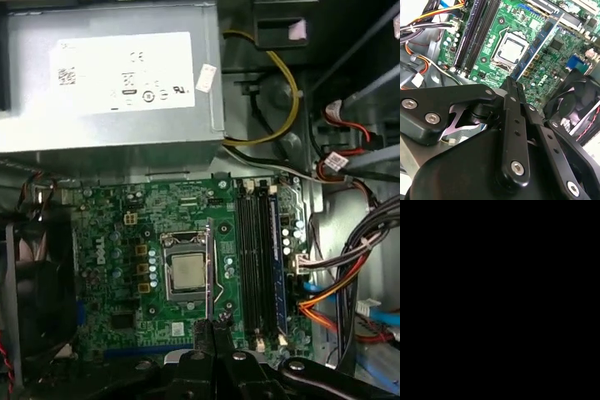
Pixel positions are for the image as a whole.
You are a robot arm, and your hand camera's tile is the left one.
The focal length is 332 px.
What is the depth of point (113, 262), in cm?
32.1
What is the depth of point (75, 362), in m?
0.30
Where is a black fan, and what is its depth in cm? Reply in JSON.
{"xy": [30, 288], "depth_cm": 20.1}
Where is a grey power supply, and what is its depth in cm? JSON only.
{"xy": [110, 75], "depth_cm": 18.2}
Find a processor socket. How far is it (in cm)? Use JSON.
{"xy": [186, 276], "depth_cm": 31.6}
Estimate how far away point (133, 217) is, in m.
0.32
